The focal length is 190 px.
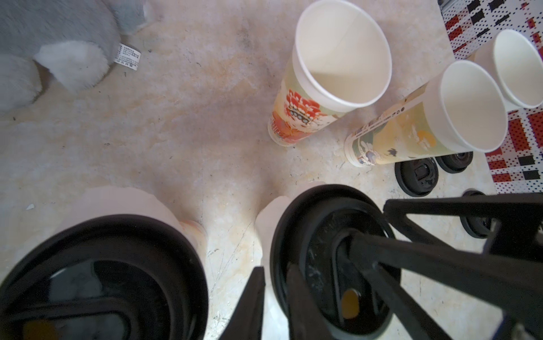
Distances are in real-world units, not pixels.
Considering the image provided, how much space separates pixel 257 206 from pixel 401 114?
0.707ft

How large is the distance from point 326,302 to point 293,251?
0.091 feet

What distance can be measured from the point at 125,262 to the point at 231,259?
20.1 cm

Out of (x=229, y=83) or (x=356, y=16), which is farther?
(x=229, y=83)

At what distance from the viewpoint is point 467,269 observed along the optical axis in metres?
0.07

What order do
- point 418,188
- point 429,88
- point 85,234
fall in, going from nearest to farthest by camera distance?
point 85,234
point 429,88
point 418,188

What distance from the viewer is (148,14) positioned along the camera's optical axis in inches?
10.16

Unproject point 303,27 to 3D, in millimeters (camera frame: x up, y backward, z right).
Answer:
(104, -151, 23)

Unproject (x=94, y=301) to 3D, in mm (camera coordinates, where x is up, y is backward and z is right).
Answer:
(-51, -78, -73)

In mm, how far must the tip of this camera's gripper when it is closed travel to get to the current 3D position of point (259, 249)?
193

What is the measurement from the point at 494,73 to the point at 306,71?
0.713 ft

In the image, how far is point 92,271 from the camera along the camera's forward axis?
79mm

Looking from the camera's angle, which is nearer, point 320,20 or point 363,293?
point 363,293

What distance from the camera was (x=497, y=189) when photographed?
473 mm

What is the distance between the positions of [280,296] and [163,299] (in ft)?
0.19

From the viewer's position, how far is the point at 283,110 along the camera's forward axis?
0.704 ft

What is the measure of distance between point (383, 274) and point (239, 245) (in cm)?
20.8

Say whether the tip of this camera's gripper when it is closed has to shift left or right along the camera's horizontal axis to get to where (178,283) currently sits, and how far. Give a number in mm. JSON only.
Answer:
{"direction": "left", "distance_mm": 45}

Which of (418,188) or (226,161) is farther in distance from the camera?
(418,188)

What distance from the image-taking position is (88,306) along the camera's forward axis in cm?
7.7

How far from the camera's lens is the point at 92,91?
0.832 feet

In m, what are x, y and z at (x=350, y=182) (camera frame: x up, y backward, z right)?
(-0.023, -0.332, 0.132)

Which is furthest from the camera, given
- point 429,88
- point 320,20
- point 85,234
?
point 429,88

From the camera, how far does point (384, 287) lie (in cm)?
9.8

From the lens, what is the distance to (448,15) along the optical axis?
20.36 inches

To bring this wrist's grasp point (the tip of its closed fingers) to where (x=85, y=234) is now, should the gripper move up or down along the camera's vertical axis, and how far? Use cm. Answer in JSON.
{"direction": "up", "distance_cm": 2.1}

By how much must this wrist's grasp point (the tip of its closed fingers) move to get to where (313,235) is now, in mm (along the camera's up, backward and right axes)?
(16, -9, 21)
